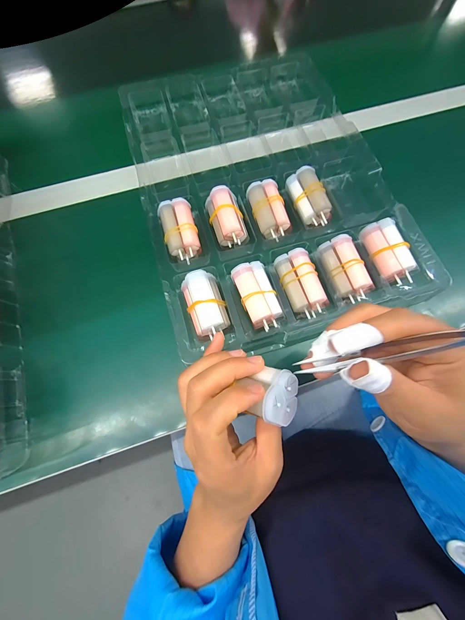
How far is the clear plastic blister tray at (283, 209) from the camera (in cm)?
32.6
